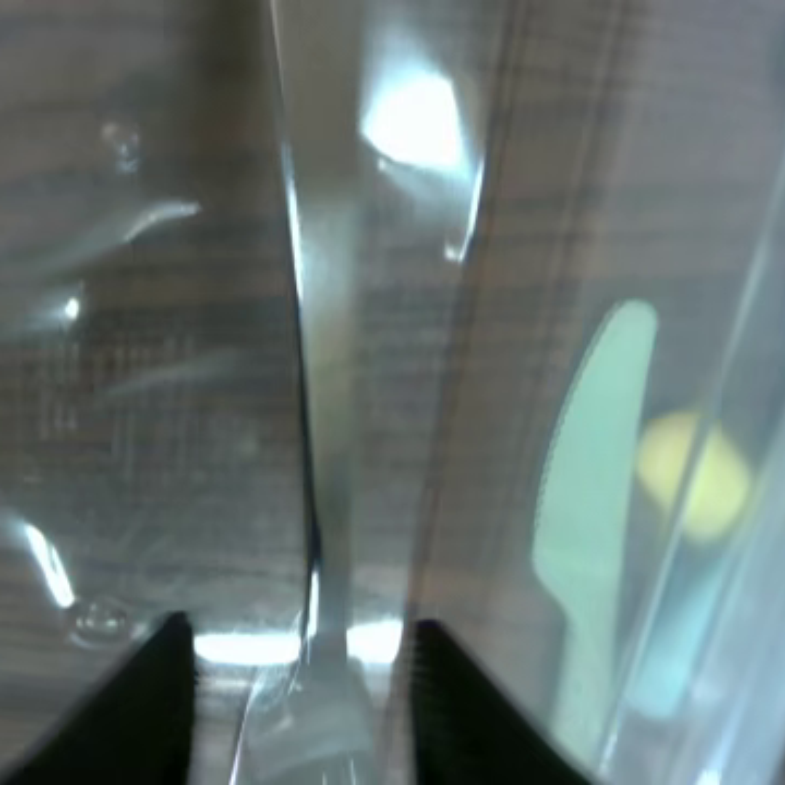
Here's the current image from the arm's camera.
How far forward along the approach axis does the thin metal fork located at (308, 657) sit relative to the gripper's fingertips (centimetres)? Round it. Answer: Around 7 cm to go.
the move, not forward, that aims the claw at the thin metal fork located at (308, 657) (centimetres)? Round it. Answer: Move 0 cm to the right and 8 cm down.
